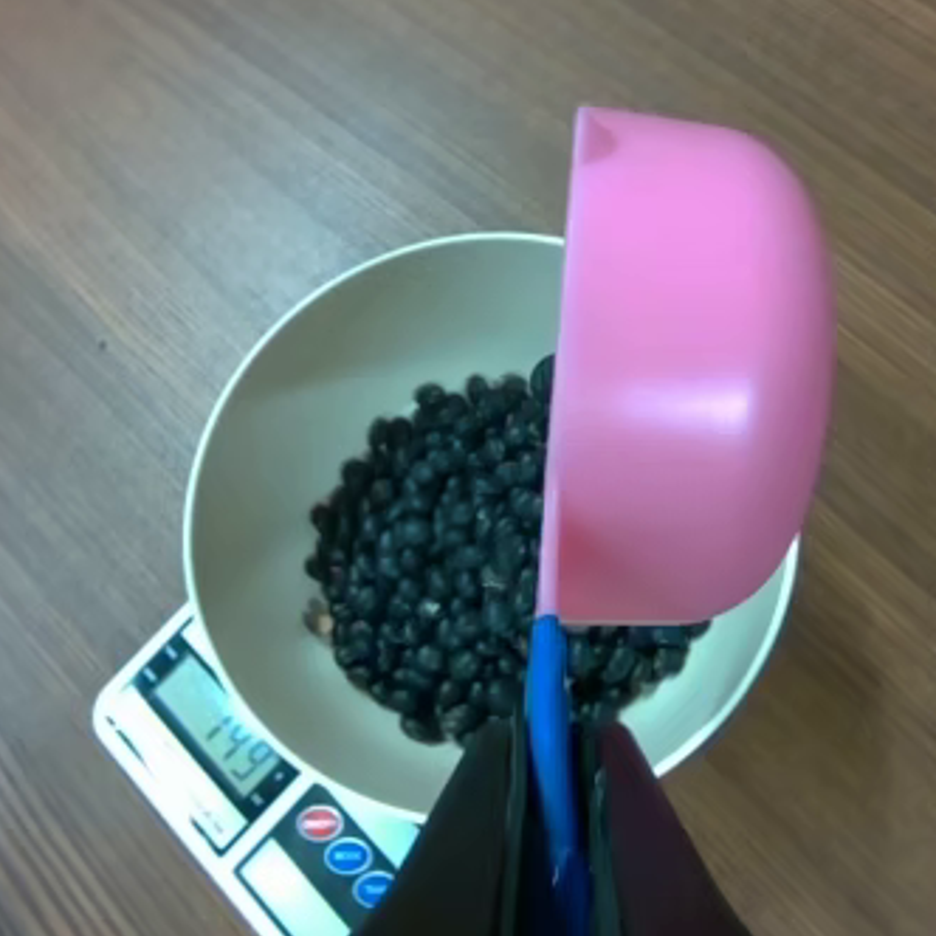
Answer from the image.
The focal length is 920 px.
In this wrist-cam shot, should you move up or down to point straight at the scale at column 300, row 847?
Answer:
down
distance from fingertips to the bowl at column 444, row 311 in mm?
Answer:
220
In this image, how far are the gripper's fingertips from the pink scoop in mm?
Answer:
44
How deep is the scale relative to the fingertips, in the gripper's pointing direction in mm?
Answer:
143
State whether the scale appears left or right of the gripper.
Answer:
left
